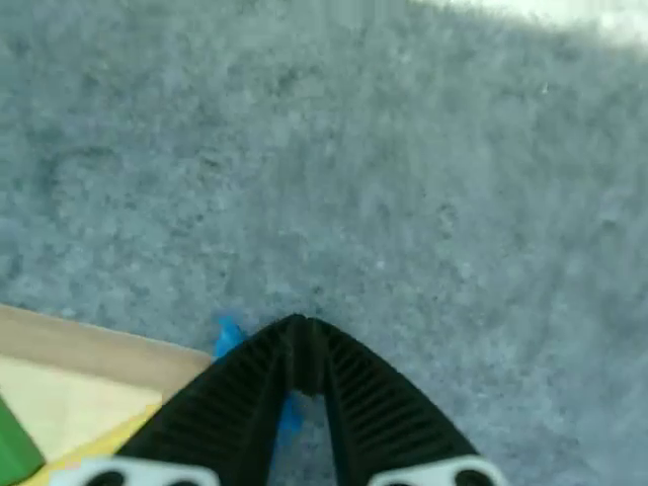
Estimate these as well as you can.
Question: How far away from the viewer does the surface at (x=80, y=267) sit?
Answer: 11.7 cm

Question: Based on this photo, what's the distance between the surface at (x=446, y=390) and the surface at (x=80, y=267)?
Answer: 10.0 cm

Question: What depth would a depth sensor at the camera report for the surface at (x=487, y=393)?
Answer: 12.2 cm

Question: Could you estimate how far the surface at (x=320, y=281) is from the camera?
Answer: 11.8 cm

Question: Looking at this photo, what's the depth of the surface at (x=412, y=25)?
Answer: 10.8 cm

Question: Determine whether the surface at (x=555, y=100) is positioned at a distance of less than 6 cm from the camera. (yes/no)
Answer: No

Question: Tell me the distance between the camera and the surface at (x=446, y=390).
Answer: 12.2 cm

